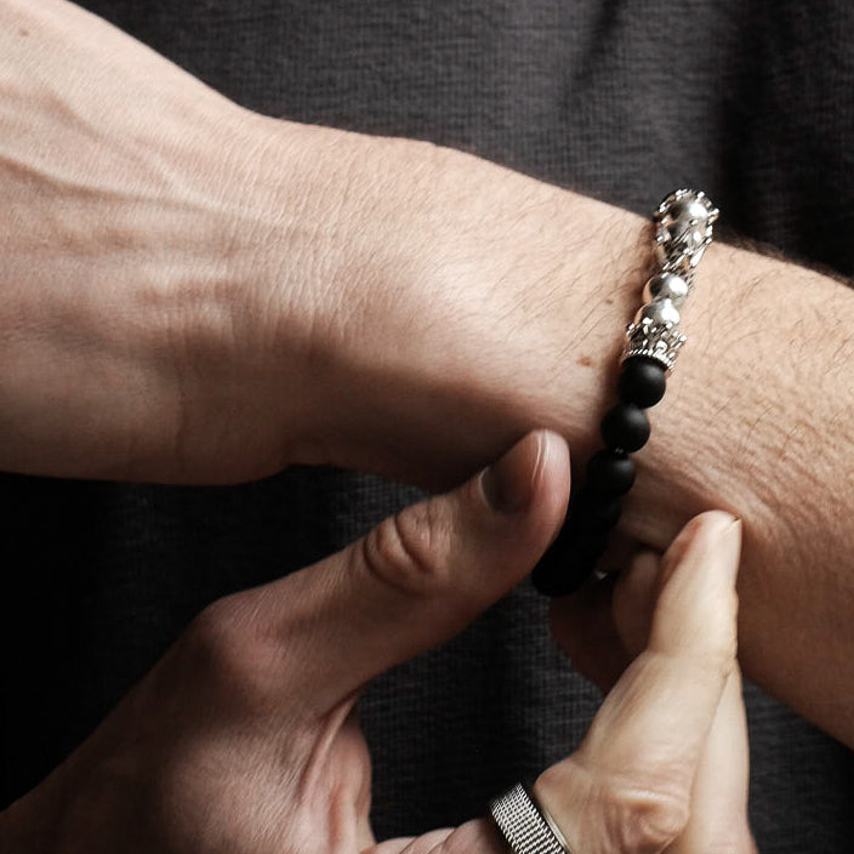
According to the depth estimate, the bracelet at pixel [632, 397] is 30 cm from the camera.
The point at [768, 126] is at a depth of 36 cm.
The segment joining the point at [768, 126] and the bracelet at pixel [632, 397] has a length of 9 cm.
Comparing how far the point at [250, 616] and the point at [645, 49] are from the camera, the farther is the point at [645, 49].
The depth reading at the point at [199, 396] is 32 cm.
